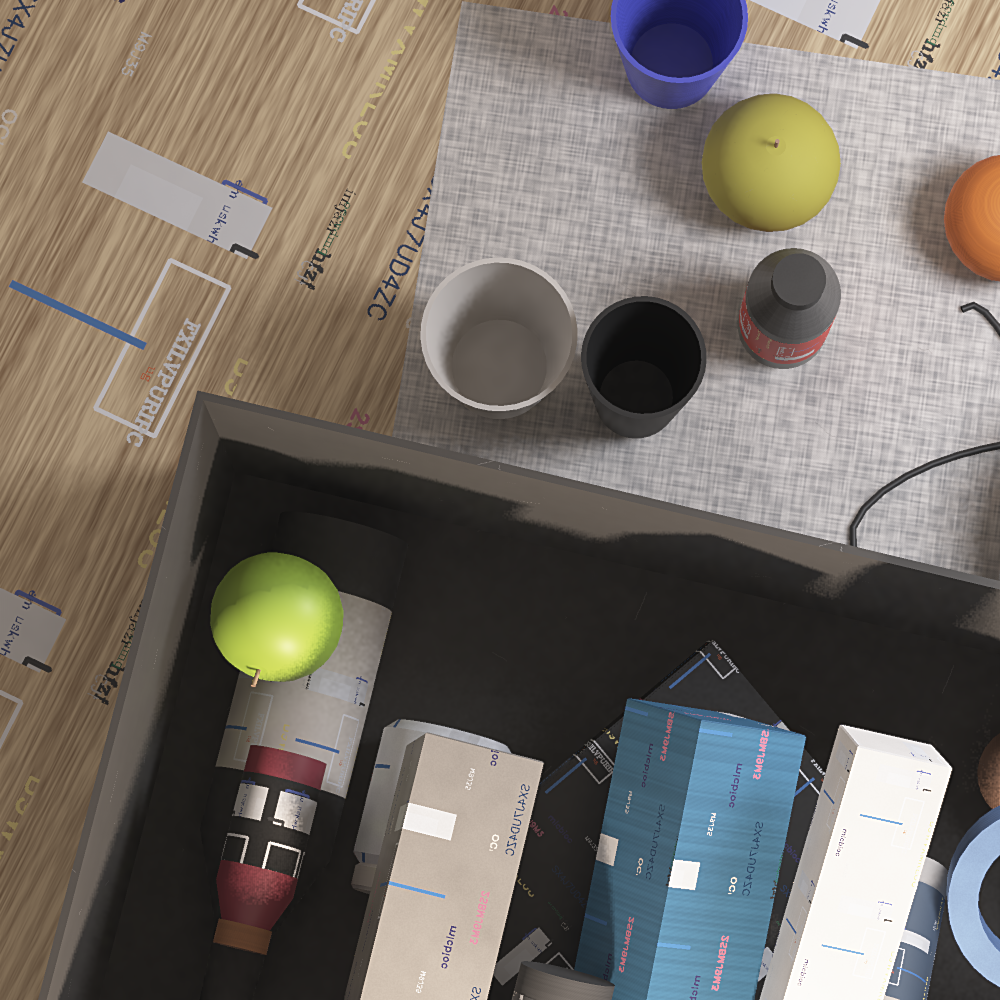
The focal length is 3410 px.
Input: The bottle at (265, 845) is how far from the camera?
A. 0.68 meters
B. 1.12 meters
C. 1.85 meters
Output: C.
Input: What distance separates the spot at (751, 121) from the camera?
A. 1.98 meters
B. 0.93 meters
C. 4.19 meters
D. 8.90 meters
Output: A.
Input: How far does the cup at (677, 45) sit from the bottle at (265, 845)?
A. 0.55 meters
B. 0.10 meters
C. 0.32 meters
D. 0.18 meters
Output: A.
Input: camera to the cup at (677, 45) distance pls
A. 2.05 meters
B. 1.29 meters
Output: A.
